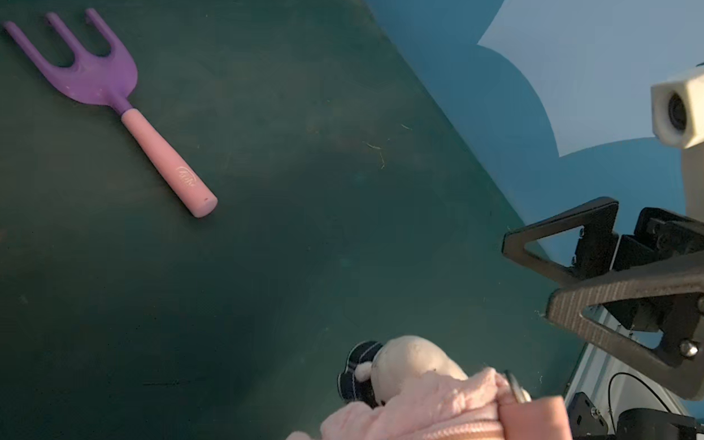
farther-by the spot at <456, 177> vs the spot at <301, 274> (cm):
18.2
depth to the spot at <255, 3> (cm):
53.1
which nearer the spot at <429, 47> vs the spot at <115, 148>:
spot at <115, 148>
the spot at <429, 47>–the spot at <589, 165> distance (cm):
31.2
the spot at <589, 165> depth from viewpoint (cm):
56.0
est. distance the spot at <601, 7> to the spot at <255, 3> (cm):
43.6
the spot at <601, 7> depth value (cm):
49.6
